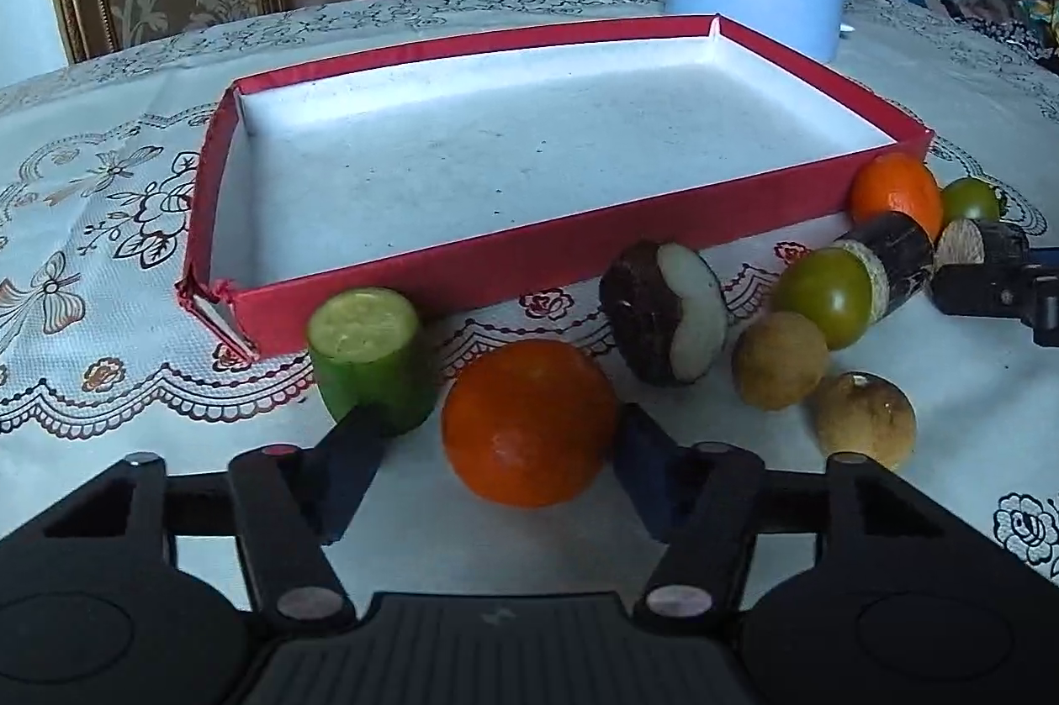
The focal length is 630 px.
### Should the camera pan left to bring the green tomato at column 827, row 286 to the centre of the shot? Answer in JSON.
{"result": "no"}

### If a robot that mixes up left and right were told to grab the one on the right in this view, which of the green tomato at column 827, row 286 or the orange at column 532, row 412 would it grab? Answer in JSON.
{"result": "the orange"}

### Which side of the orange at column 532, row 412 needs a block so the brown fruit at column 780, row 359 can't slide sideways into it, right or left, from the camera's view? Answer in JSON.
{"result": "right"}

